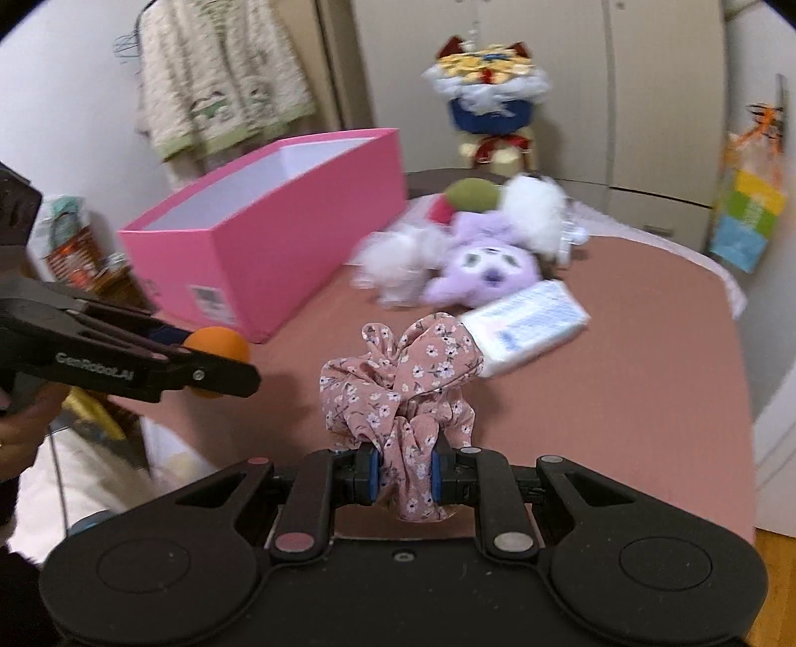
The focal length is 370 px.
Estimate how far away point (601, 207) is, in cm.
91.6
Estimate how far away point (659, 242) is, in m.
0.348
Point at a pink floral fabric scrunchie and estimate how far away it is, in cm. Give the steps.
Location: (393, 396)
Edges: (321, 400), (472, 424)
Apparent size = √((472 − 321)² + (424 − 400)²) = 153 px
Real size ≈ 5.7 cm
Distance = focal length × real size / apparent size = 370 × 5.7 / 153 = 13.8 cm
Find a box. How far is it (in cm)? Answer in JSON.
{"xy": [239, 248], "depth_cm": 24.8}
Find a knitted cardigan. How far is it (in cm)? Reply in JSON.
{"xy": [222, 77], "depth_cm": 78.4}
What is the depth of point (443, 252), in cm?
28.5
